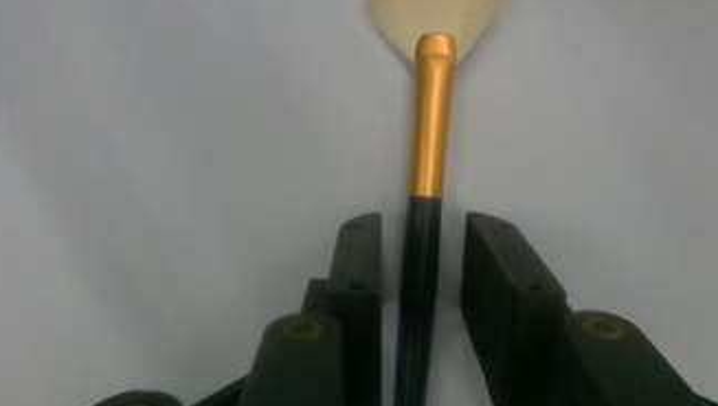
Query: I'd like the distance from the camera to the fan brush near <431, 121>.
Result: 106 millimeters
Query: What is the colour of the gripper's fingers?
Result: The gripper's fingers are a dark grey or black colour.
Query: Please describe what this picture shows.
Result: The picture shows a brush with pale bristles, a gold-coloured ferrule and a dark handle lying on a plain, pale grey surface, with its handle between the two dark fingers of a gripper.
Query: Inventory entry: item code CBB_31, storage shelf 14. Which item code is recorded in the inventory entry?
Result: The recorded item code is CBB_31.
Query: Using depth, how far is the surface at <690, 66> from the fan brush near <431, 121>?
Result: 63 millimeters
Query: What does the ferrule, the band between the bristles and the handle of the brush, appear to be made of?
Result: The ferrule appears to be made of metal.
